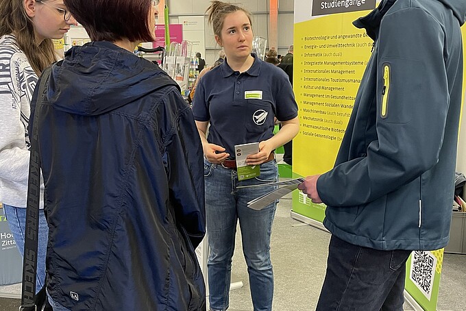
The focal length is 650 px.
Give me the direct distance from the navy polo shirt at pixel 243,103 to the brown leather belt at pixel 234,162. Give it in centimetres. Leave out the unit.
24.3
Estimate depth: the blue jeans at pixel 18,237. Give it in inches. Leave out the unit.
88.1
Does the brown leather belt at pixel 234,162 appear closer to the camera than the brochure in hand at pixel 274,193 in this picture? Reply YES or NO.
NO.
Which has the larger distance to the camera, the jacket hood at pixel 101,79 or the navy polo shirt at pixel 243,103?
navy polo shirt
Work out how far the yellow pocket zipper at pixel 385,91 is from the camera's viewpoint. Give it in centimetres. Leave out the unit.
176.1
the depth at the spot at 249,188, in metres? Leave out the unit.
2.710
